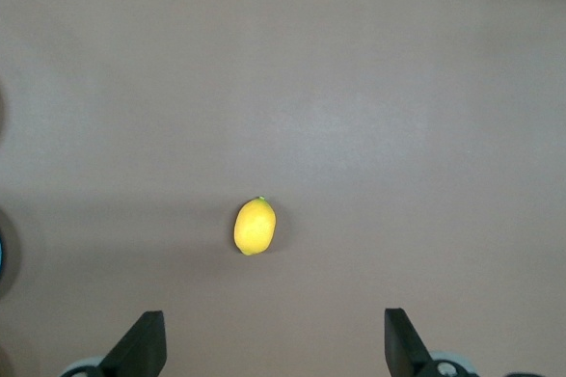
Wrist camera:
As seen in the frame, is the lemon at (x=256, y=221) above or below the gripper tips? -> Above.
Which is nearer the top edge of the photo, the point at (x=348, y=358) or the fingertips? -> The fingertips.
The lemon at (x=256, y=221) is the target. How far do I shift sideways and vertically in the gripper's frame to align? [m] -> Left 0.051 m, down 0.048 m.
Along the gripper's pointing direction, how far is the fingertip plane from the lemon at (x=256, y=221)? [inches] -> Roughly 15.3 in.
